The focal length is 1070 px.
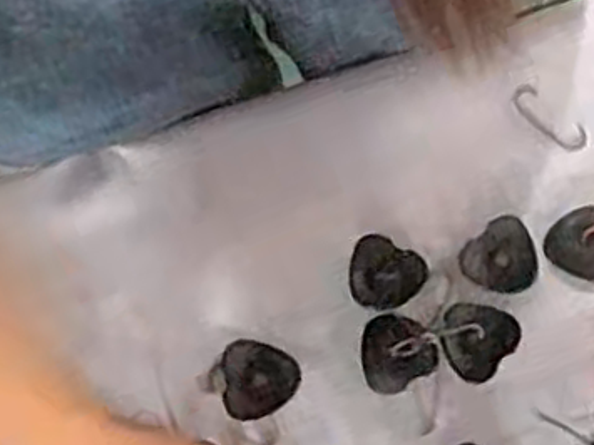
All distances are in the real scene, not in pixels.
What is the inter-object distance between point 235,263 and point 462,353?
114 mm

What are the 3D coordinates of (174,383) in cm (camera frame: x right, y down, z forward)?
(-5.5, 7.3, 49.7)

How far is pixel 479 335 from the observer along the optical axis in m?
0.481

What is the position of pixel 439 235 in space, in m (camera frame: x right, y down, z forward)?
(0.066, 0.006, 0.497)

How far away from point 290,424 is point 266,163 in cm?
12.2

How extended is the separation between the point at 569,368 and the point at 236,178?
0.179 meters

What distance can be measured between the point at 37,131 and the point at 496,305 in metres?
0.215

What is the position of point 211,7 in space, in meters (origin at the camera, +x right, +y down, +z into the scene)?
(-0.033, -0.085, 0.429)

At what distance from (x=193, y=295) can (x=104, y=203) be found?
0.063m

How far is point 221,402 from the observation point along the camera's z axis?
49.2cm

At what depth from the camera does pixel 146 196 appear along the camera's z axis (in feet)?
1.711

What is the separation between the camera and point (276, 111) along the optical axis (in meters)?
0.517

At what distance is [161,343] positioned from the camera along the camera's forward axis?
0.503m

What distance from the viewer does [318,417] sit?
0.486 metres

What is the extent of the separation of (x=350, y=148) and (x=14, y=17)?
176 millimetres

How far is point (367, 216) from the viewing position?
1.646 ft

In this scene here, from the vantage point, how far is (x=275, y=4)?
17.34 inches

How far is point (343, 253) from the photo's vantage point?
500 millimetres
